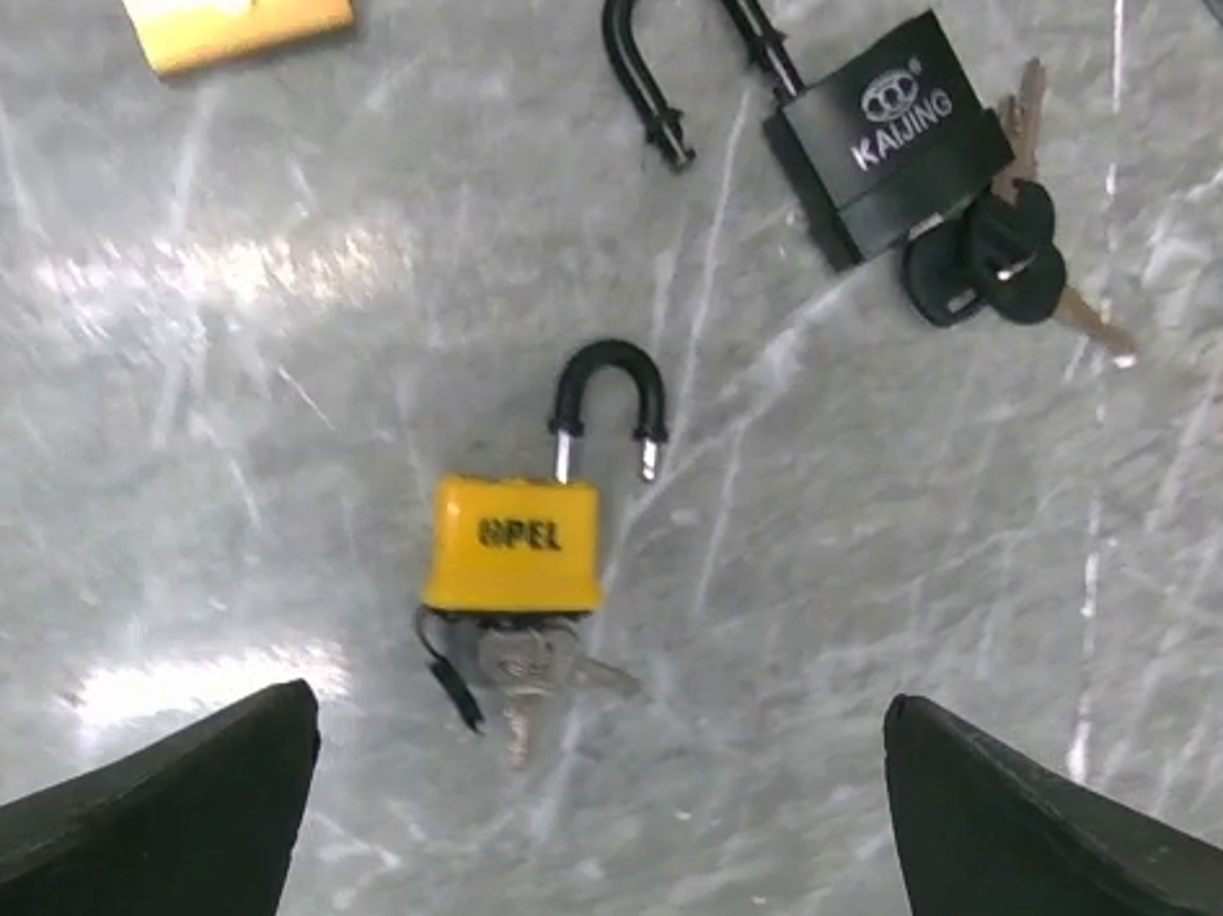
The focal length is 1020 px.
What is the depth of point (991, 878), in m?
0.103
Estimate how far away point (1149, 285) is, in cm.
32.7
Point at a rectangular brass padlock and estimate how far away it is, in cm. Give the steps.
Location: (195, 14)
Endpoints: (133, 19), (352, 19)
Span in the image = 352 − 133 = 219 px
Real span ≈ 5.0 cm
Depth = focal length × real span / span in the image = 1020 × 5.0 / 219 = 23.3 cm
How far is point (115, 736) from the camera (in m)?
0.286
